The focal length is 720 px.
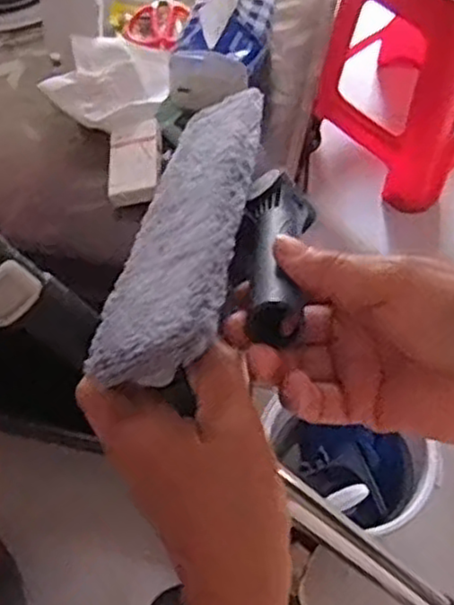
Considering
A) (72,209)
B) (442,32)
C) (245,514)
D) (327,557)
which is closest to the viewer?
(245,514)

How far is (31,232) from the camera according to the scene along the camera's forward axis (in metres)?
0.778

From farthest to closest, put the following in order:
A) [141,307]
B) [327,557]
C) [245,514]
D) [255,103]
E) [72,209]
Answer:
[327,557] > [72,209] > [255,103] > [141,307] > [245,514]

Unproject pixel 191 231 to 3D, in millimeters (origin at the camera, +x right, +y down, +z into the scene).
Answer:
(-17, -33, 334)

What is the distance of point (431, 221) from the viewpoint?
1630 mm

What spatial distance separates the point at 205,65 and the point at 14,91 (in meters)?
0.246

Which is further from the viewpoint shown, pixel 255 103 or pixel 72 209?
pixel 72 209

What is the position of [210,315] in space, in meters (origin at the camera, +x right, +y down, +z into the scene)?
(-0.006, 0.005, 0.273)

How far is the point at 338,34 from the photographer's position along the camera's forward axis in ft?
5.102

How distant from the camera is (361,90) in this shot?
1954 millimetres

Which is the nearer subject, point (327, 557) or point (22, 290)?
point (22, 290)

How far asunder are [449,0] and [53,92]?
2.826 feet

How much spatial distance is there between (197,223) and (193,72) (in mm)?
506

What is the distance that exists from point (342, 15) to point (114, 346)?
1.410 metres

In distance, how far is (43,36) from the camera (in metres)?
0.889

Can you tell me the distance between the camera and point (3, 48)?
911mm

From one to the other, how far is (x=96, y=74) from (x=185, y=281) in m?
0.586

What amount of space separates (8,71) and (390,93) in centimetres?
122.9

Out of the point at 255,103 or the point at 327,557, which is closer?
the point at 255,103

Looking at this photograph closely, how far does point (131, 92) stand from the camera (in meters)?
0.846

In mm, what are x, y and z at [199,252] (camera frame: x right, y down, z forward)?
(-12, -21, 310)

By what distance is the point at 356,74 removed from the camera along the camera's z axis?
1.947 metres

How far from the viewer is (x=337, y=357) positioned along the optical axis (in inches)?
12.40
